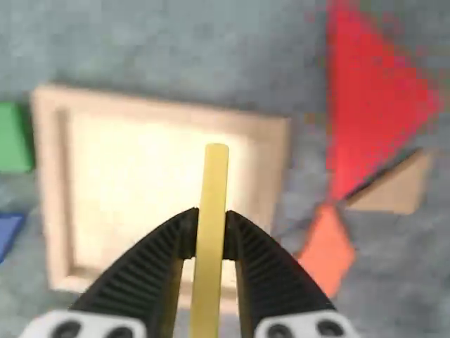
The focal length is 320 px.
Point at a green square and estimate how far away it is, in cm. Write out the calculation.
Pixel: (16, 142)
Opposite edges: (16, 105), (16, 172)
Apparent span = 172 - 105 = 67 px
True span: about 3.6 cm
Depth = focal length * true span / apparent span = 320 * 3.6 / 67 = 17.2 cm
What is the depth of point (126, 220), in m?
0.185
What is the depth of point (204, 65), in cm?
15.3
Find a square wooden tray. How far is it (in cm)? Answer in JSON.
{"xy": [121, 158], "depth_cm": 17.1}
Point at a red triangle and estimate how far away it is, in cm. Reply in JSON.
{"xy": [382, 100], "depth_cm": 15.1}
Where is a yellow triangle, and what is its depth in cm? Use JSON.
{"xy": [396, 193], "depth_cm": 16.3}
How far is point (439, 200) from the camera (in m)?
0.171
